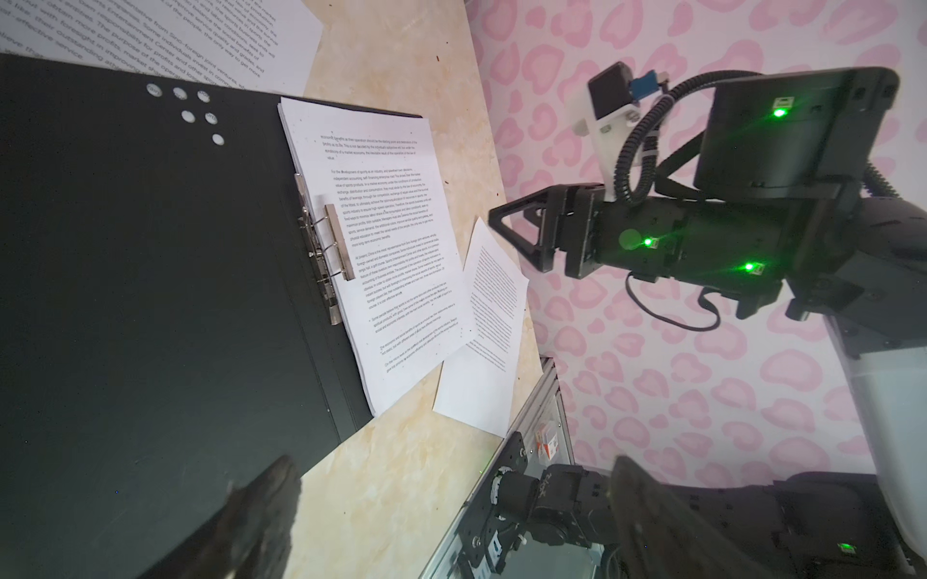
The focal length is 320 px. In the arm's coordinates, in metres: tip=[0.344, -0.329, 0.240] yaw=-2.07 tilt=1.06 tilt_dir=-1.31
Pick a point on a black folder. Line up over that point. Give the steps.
Black folder: pixel (178, 366)
Going straight down, the gripper lands at: (194, 406)
Offset right in the image ≈ -0.012 m
Offset up in the image ≈ 0.026 m
Image right, in the arm's axes = (cos(yaw), sin(yaw)) = (cos(-2.07), sin(-2.07)) = (-0.479, -0.878)
Image up, in the arm's axes = (-sin(yaw), cos(yaw)) = (0.878, -0.479)
Move = offset right * image right + offset up * image up = -0.012 * (-0.479, -0.878) + 0.026 * (0.878, -0.479) = (0.029, -0.002) m
Target = tip + move = (0.344, -0.329) + (0.029, -0.002) = (0.373, -0.331) m
Distance to move = sqrt(0.029^2 + (-0.002)^2) = 0.029 m
Lined up already (within 0.02 m)? 0.029 >= 0.02, so no
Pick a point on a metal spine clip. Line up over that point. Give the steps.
Metal spine clip: pixel (316, 252)
Going straight down, the gripper lands at: (194, 406)
Offset right in the image ≈ 0.081 m
Offset up in the image ≈ 0.123 m
Image right, in the arm's axes = (cos(yaw), sin(yaw)) = (cos(-2.07), sin(-2.07)) = (-0.479, -0.878)
Image up, in the arm's axes = (-sin(yaw), cos(yaw)) = (0.878, -0.479)
Move = offset right * image right + offset up * image up = 0.081 * (-0.479, -0.878) + 0.123 * (0.878, -0.479) = (0.069, -0.130) m
Target = tip + move = (0.344, -0.329) + (0.069, -0.130) = (0.413, -0.459) m
Distance to move = sqrt(0.069^2 + (-0.130)^2) = 0.147 m
Lined up already (within 0.02 m)? 0.147 >= 0.02, so no
